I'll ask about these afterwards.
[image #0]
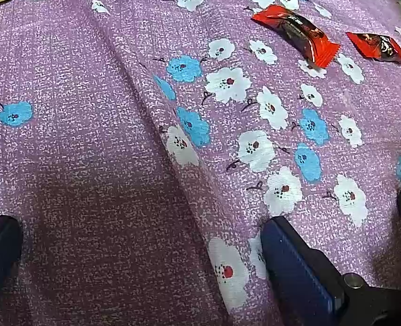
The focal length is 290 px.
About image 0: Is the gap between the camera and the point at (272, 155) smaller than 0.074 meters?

no

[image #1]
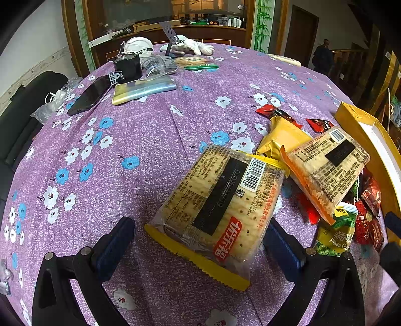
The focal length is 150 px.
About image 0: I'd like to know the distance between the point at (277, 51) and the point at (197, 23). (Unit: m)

around 0.057 meters

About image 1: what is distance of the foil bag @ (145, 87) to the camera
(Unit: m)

around 0.215 meters

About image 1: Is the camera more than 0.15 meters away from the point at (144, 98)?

yes

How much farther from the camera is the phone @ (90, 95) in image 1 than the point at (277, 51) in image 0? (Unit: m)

0.047 meters

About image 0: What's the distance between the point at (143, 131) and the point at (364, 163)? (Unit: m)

around 0.125 meters

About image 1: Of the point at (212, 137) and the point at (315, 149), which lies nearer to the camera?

the point at (315, 149)

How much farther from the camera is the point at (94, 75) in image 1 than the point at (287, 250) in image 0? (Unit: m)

0.183 meters

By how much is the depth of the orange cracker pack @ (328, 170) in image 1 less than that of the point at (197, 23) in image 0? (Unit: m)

0.091 meters

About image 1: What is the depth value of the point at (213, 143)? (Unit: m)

around 0.155 meters

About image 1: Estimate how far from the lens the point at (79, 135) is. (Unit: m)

around 0.169 meters

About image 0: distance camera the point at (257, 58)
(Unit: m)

around 0.169 meters

